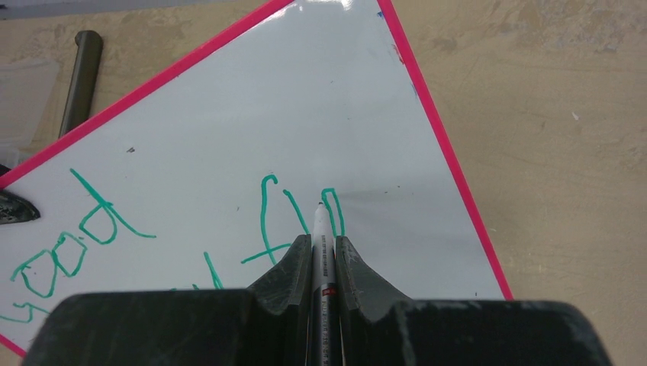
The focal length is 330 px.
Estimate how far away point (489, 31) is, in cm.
31.5
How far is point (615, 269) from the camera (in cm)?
26.1
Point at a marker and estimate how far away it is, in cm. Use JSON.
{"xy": [324, 348], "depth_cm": 9.2}
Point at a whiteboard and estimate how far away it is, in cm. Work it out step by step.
Pixel: (279, 122)
Opposite edges: (14, 192), (449, 142)
Span in pixels = √((449 - 14)² + (192 - 142)²) = 438 px
True span ≈ 25.4 cm
Distance from the camera = focal length · true span / span in pixels = 330 · 25.4 / 438 = 19.1 cm
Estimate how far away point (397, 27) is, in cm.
16.1
